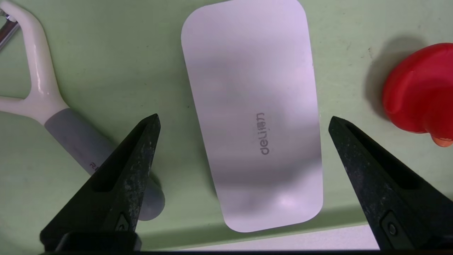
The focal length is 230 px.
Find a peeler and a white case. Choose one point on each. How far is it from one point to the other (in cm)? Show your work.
Peeler: at (53, 113), depth ≈ 12.8 cm
White case: at (254, 113), depth ≈ 11.3 cm
Difference in the image plane ≈ 11.3 cm
Depth difference = 12.8 − 11.3 = 1.5 cm
Straight-line distance = √(difference in the image plane² + depth difference²) = √(11.3² + 1.5²) = 11.4 cm
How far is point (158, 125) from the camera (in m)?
0.120
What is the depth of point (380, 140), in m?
0.153
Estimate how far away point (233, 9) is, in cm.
10.6
